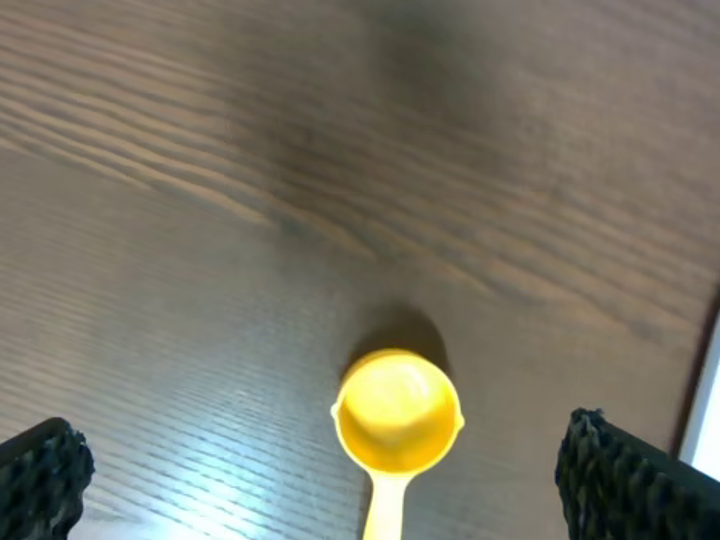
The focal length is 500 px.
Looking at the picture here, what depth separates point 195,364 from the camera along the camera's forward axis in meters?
0.278

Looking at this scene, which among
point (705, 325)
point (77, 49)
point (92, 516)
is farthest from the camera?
point (705, 325)

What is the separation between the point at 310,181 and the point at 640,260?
0.675ft

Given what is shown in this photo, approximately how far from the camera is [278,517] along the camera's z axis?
0.903 feet

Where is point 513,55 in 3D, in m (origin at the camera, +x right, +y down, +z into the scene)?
(0.095, -0.133, 0.317)

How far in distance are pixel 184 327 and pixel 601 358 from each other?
245mm

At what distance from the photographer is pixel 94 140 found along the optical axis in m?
0.283

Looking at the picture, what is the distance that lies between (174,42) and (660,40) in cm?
30.5

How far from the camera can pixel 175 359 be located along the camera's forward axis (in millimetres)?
276

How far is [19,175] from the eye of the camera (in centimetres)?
27.6

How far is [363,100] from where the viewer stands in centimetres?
30.3

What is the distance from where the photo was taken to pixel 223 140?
0.956ft

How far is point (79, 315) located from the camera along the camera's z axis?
273 mm

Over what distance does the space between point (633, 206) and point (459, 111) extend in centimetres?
12.2

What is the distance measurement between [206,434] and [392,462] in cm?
10.4

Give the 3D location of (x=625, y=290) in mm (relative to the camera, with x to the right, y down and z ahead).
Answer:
(159, 13, 310)

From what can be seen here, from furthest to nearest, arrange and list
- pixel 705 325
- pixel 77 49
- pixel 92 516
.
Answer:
pixel 705 325 > pixel 77 49 > pixel 92 516

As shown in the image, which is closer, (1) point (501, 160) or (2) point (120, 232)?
(2) point (120, 232)

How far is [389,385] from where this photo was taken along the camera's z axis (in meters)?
0.281

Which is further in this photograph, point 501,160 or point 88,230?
point 501,160

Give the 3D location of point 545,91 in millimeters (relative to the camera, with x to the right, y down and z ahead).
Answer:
(115, -111, 317)

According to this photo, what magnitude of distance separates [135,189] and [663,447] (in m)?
0.346
